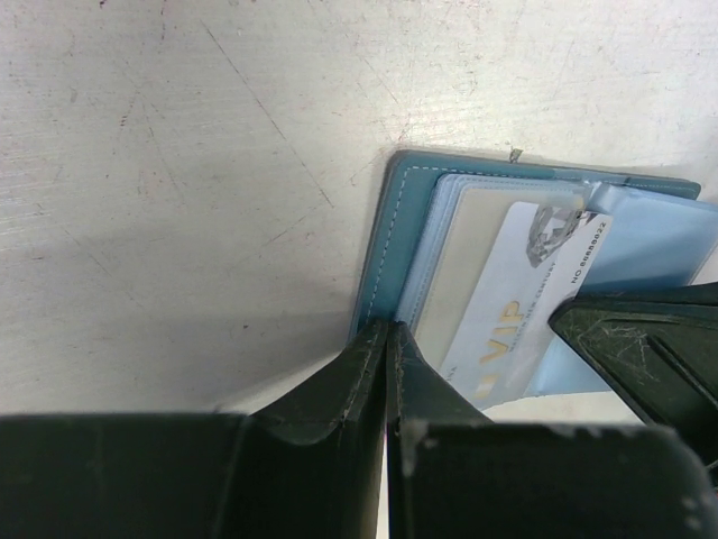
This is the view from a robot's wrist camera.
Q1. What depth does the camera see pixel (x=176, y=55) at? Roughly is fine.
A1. It's roughly 9cm from the lens.

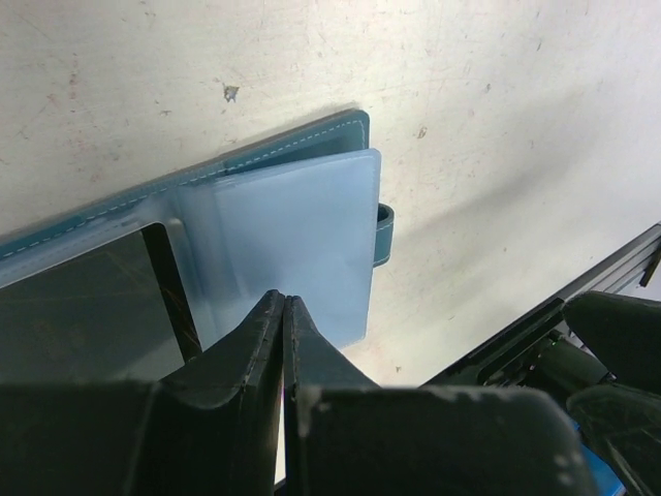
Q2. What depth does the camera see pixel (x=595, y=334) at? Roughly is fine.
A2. It's roughly 17cm from the lens.

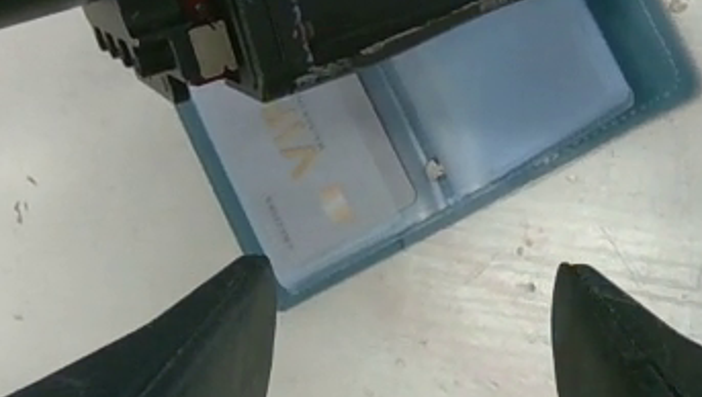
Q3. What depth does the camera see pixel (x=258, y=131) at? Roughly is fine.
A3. It's roughly 29cm from the lens.

